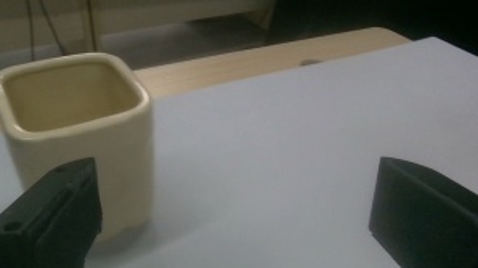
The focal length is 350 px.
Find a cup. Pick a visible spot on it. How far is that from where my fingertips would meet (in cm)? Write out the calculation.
Where the fingertips would meet: pixel (230, 177), depth ≈ 11.4 cm
Cup: pixel (74, 108), depth ≈ 25.2 cm
Forward = object depth - fingertip depth = 25.2 - 11.4 = 13.8 cm
Right of the fingertips ≈ -10.1 cm
Down from the fingertips ≈ -4.1 cm
Distance = √(forward² + right² + down²) = √(13.8² + (-10.1)² + (-4.1)²) = 17.6 cm
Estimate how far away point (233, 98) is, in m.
0.40
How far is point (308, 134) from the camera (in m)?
0.37
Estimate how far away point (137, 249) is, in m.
0.25
